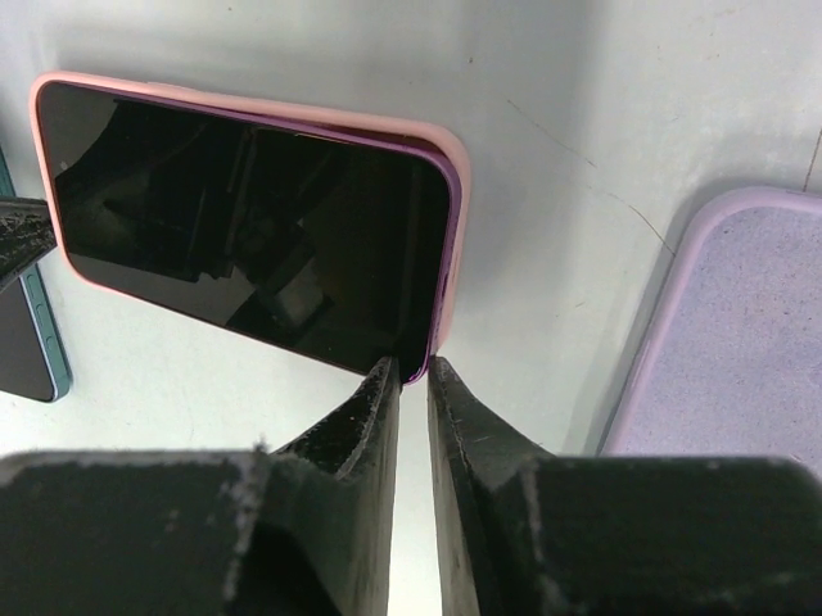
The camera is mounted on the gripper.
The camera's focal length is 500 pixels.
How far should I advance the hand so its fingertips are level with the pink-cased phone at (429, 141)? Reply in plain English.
The pink-cased phone at (429, 141): 3.9 cm.
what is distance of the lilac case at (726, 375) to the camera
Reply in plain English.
It's about 13.7 cm away.
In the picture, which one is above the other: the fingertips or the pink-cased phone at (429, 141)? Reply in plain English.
The pink-cased phone at (429, 141) appears above the fingertips in the picture.
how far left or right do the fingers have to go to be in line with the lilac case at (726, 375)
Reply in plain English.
8.6 cm to the right or so.
